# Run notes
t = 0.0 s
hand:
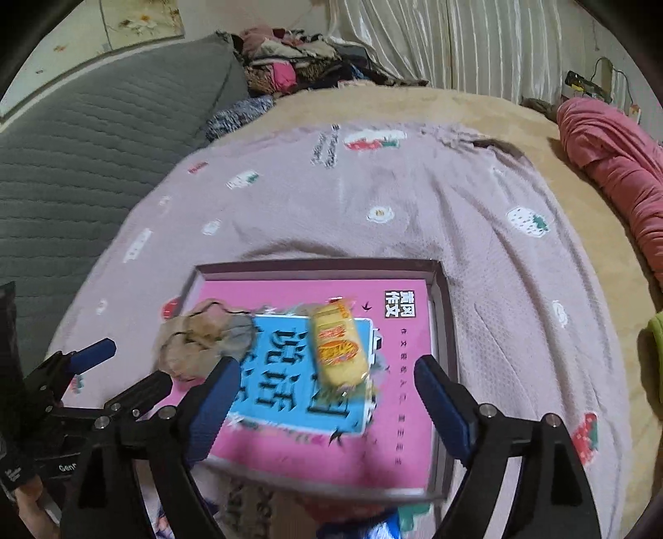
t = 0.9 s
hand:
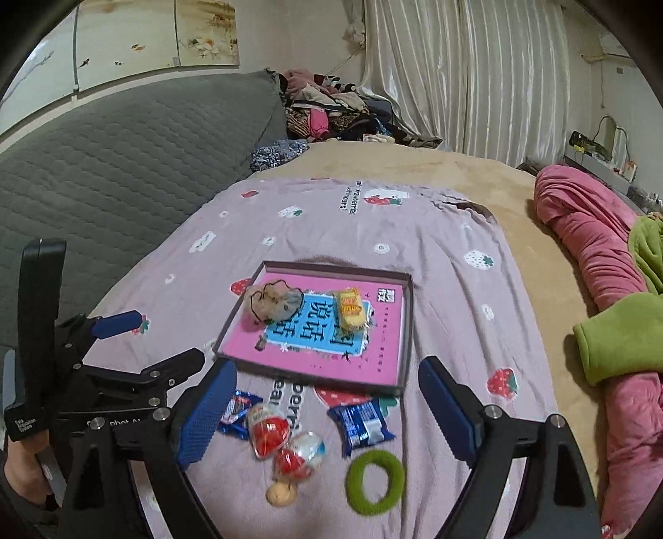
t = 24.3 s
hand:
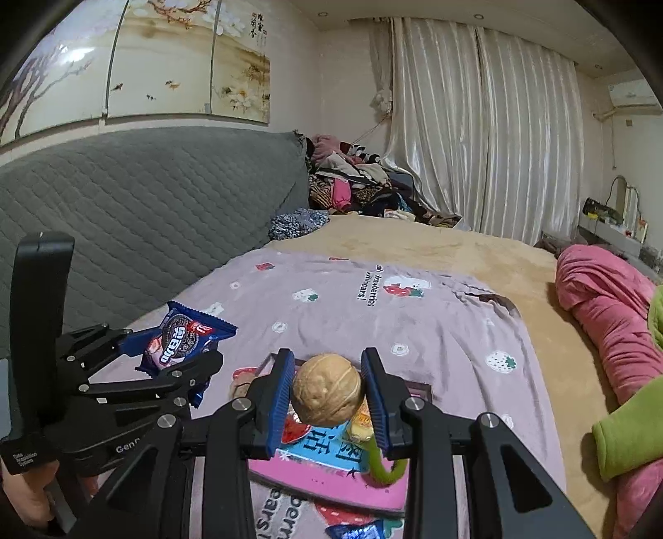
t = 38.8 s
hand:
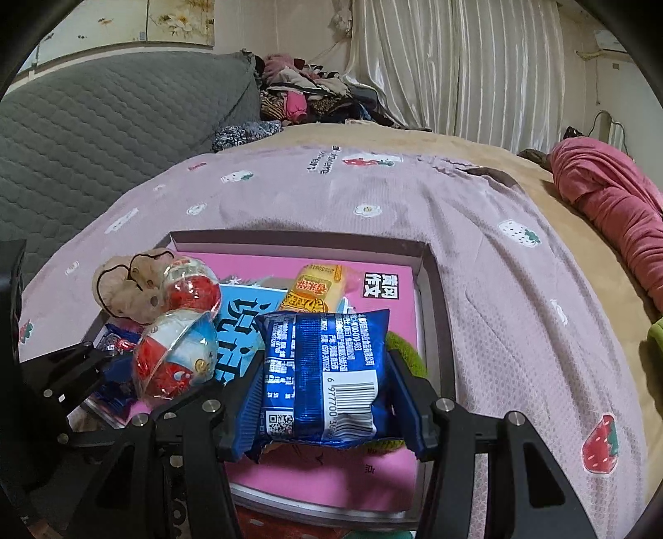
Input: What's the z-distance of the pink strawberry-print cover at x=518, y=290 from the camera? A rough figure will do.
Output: 21 centimetres from the camera.
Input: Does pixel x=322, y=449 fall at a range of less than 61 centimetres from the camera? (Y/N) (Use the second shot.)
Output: Y
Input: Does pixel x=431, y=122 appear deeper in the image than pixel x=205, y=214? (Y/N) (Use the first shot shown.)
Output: Y
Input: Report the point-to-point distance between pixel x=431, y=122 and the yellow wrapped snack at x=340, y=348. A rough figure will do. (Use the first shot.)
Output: Around 68 centimetres, point to point.
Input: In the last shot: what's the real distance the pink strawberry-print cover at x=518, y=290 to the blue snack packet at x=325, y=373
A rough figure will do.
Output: That's roughly 23 centimetres.
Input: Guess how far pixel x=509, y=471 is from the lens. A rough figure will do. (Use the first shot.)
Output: Roughly 13 centimetres from the viewpoint.
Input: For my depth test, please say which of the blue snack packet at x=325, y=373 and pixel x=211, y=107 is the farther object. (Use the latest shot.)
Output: Pixel x=211, y=107 lies farther out.
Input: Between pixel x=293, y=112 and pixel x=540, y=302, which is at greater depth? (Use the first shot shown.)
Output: Pixel x=293, y=112 is farther.
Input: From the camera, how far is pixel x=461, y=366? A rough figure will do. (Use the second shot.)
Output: I'd say 34 centimetres.
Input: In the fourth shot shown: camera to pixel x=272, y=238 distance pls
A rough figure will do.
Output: It's roughly 26 centimetres from the lens.
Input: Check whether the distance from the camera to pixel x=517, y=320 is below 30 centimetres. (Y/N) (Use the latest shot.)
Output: Y
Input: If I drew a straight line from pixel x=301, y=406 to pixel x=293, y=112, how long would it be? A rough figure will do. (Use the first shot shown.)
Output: It comes to 103 centimetres.
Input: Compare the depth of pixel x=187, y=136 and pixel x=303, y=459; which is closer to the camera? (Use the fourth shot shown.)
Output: Closer: pixel x=303, y=459
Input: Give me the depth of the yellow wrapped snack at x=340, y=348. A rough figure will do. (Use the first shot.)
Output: 21 centimetres or so.
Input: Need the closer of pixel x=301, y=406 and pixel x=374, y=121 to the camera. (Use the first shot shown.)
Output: Pixel x=301, y=406 is closest.
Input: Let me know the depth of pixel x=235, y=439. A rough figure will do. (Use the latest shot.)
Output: Close to 6 centimetres.
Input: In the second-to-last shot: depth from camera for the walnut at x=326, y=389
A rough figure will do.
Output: Close to 10 centimetres.
